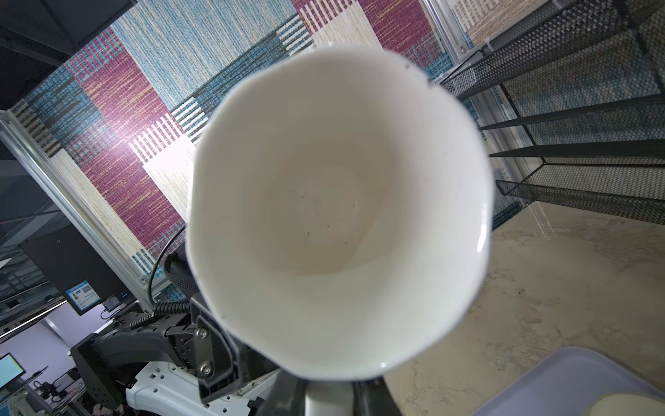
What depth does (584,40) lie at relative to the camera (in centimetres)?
25.8

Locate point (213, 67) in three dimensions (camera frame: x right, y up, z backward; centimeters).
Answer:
(-28.7, 32.0, -58.4)

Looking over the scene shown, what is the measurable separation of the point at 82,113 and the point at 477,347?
0.992 meters

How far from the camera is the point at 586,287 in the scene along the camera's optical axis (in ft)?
1.236

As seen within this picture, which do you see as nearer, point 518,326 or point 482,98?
point 518,326

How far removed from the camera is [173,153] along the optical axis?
608 millimetres

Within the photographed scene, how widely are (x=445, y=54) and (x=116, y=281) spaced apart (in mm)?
1089

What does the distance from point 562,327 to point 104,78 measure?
1039 mm

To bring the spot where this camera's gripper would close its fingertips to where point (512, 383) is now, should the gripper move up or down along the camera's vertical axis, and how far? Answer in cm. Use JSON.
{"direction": "down", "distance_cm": 18.2}

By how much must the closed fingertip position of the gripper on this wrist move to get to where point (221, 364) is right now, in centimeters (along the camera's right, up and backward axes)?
(-6.9, -4.7, -5.8)

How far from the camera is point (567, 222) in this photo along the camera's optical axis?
500 mm

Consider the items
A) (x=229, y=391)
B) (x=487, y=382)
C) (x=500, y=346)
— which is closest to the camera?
(x=229, y=391)

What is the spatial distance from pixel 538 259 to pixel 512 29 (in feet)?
1.384

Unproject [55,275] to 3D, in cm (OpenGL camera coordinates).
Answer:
(-74.4, -18.0, -63.6)

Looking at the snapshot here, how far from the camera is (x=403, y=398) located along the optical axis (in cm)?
41.1

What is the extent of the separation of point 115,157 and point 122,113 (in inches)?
4.23

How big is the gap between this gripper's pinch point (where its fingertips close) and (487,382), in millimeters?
411

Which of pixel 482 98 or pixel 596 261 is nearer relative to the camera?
pixel 596 261

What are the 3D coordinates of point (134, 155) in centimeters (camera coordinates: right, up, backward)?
(-50.0, 11.9, -60.3)

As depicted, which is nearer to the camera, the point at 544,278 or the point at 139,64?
the point at 544,278

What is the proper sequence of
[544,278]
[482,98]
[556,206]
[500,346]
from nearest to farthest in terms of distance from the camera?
[500,346] < [544,278] < [556,206] < [482,98]

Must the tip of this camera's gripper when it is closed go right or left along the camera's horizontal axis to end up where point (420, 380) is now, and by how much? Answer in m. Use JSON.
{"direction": "right", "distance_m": 0.166}

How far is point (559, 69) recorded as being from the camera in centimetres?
44.2

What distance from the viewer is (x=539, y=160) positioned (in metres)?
0.569

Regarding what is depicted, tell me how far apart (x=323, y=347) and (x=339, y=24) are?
69.8 centimetres

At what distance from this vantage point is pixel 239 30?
57.4 centimetres

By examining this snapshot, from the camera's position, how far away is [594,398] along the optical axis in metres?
0.275
